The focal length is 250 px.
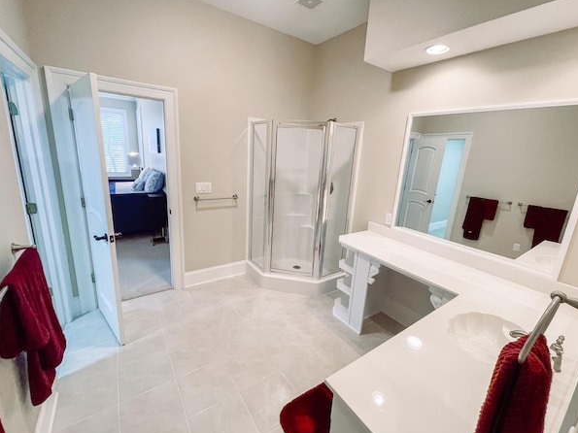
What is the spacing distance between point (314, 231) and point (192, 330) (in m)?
1.56

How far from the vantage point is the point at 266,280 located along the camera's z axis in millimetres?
2967

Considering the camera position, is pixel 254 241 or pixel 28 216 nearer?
pixel 28 216

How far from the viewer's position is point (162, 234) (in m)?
4.52

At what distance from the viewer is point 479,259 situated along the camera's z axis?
5.98 ft

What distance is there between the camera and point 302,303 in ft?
8.98

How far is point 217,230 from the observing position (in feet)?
9.95

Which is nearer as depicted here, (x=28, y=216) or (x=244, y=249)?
(x=28, y=216)

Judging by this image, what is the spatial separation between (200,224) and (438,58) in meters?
2.70

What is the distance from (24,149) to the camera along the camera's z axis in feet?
6.03

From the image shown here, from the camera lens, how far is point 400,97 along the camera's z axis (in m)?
2.25

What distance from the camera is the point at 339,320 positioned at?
2461 mm

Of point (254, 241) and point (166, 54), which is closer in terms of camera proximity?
point (166, 54)

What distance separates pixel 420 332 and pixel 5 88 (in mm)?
2968

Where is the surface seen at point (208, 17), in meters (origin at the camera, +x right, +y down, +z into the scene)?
(-0.78, -1.94, 2.46)

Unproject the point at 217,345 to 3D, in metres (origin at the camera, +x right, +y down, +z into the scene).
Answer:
(-0.59, 1.06, 2.11)

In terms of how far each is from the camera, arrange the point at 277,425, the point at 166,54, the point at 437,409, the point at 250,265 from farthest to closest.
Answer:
the point at 250,265, the point at 166,54, the point at 277,425, the point at 437,409

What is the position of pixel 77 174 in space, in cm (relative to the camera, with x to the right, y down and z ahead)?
(-178, -36, 217)

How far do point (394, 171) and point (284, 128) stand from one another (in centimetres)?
127

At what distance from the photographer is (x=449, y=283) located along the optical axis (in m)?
1.62

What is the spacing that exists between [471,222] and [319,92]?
232 centimetres

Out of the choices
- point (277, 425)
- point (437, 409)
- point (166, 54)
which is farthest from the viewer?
point (166, 54)

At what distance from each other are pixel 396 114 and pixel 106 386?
3.08 metres
